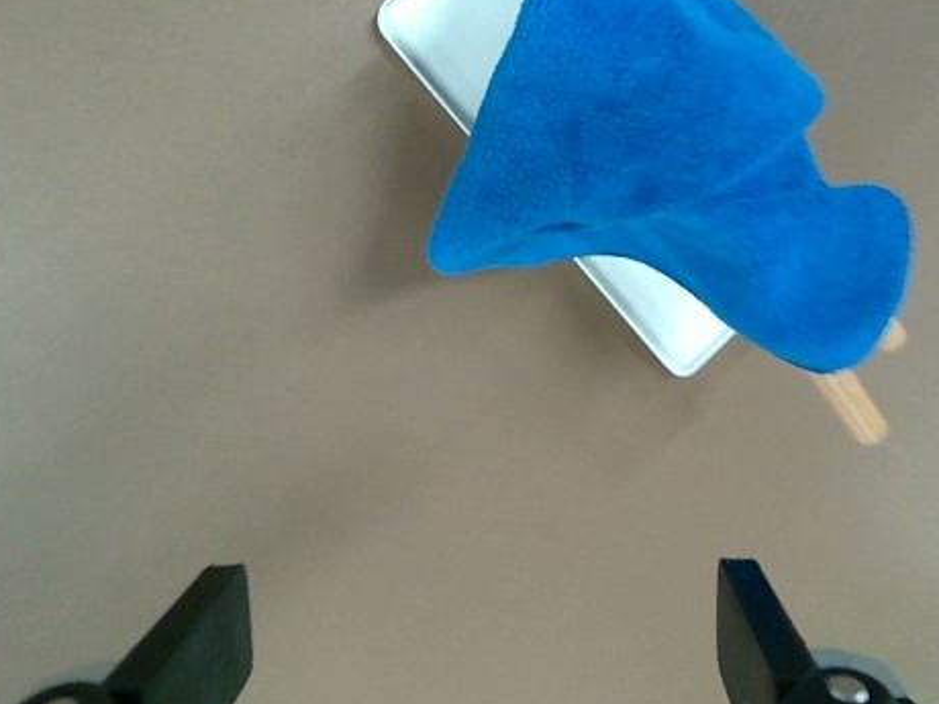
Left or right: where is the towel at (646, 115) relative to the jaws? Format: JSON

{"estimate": "right"}

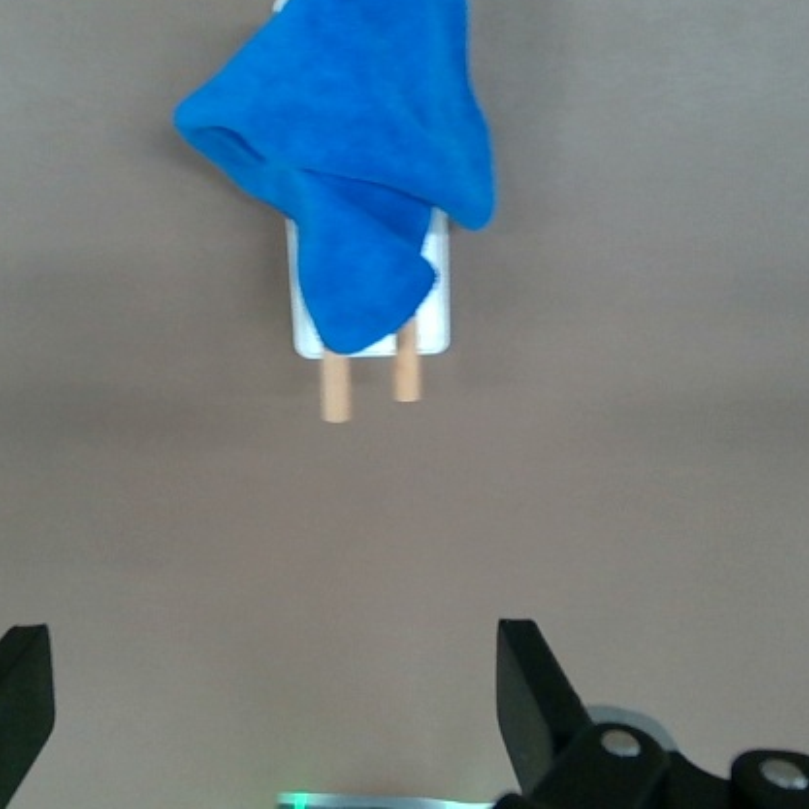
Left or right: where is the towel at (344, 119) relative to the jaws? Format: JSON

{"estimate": "right"}

